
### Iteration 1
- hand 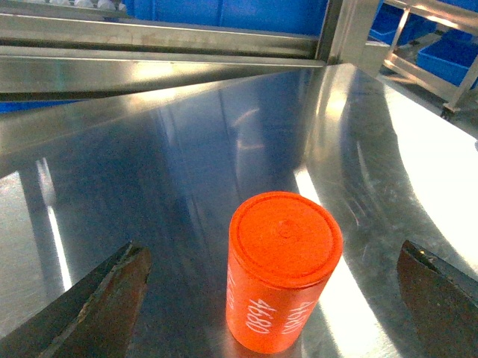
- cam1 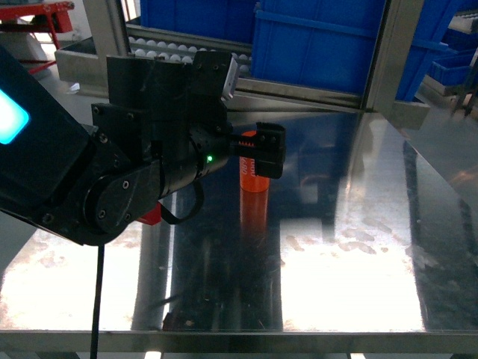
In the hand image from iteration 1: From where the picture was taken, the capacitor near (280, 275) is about 5 in away.
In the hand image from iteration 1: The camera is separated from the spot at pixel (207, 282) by 8 in.

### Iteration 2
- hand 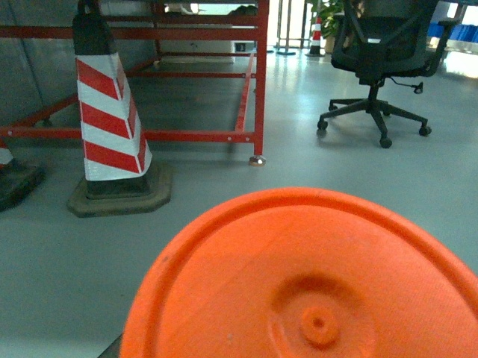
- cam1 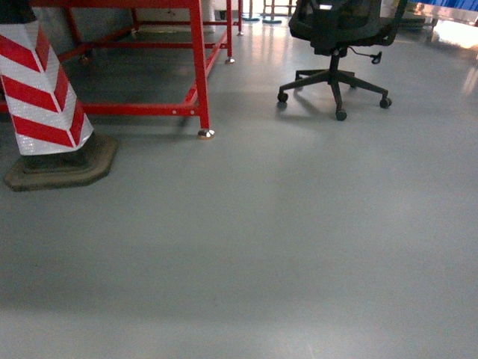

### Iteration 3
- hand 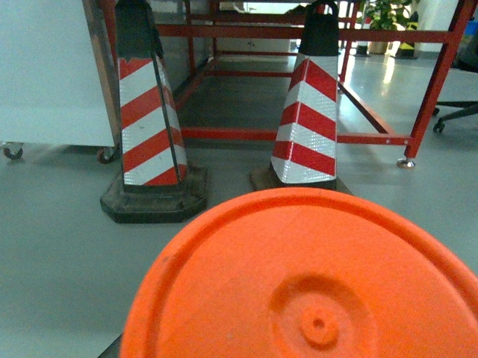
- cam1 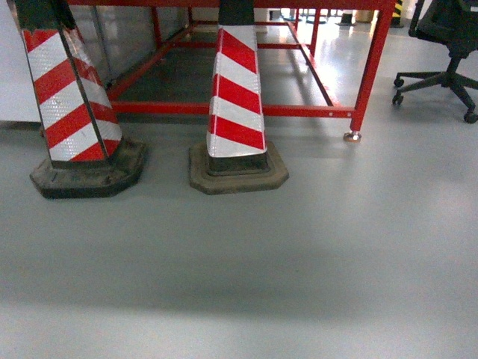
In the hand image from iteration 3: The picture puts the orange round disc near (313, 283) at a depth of 4 in.
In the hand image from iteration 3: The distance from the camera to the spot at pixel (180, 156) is 41 in.
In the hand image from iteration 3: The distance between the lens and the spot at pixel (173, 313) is 3 in.
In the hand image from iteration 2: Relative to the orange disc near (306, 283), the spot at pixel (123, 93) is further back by 36 in.
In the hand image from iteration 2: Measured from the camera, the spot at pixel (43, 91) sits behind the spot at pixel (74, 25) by 36 in.
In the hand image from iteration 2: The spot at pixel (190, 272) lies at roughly 3 in from the camera.
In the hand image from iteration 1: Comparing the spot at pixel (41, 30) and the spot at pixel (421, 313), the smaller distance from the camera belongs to the spot at pixel (421, 313).
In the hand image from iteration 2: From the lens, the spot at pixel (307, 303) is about 3 in away.
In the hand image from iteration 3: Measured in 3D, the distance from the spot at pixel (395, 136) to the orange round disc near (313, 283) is 55 in.
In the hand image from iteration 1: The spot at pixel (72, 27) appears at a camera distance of 14 in.
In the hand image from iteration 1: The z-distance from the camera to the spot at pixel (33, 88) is 14 in.
